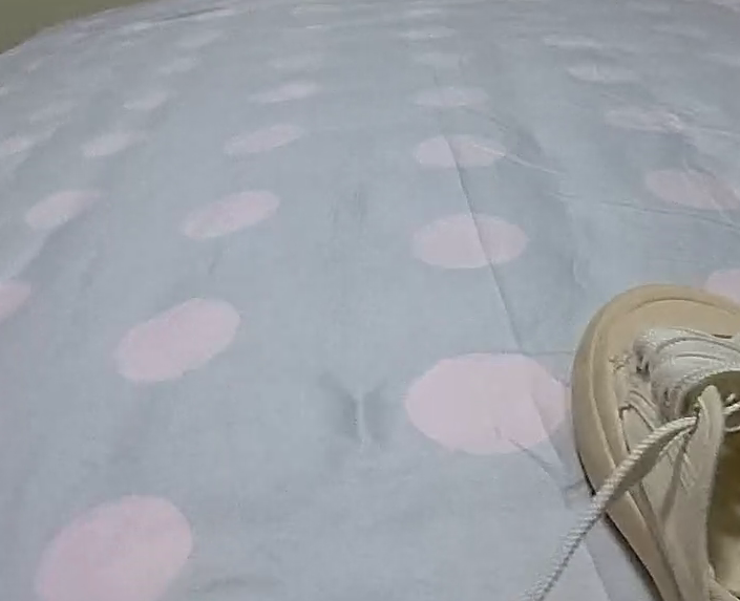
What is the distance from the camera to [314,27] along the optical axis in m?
1.092

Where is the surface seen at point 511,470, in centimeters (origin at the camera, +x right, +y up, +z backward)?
(6.1, -7.3, -33.0)

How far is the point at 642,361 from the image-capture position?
0.279 m

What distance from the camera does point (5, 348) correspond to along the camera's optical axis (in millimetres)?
474

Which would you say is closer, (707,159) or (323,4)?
(707,159)

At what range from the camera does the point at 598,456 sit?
302 mm

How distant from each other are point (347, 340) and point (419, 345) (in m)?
0.040

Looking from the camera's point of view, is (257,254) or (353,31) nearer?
(257,254)

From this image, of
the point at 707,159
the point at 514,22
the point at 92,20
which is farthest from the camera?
the point at 92,20

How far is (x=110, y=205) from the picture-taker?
63.9 centimetres

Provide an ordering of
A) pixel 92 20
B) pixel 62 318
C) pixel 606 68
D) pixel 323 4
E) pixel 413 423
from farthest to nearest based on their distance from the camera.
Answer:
pixel 92 20, pixel 323 4, pixel 606 68, pixel 62 318, pixel 413 423

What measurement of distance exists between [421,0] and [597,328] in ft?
3.218

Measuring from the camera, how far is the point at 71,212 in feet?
2.112

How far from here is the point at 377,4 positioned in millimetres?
1186

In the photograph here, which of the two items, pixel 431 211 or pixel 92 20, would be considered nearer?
pixel 431 211

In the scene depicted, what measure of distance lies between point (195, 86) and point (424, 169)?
431 millimetres

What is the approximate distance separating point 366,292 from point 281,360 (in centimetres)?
7.4

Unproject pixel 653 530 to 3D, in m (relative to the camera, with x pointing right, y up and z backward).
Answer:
(0.095, -0.076, -0.245)

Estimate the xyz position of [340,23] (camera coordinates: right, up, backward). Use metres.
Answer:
(-0.051, 0.404, -1.095)

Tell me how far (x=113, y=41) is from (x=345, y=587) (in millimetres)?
1233

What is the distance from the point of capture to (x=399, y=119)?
71.0 cm

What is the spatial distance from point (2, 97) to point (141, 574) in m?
1.043

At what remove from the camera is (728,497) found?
0.246 metres
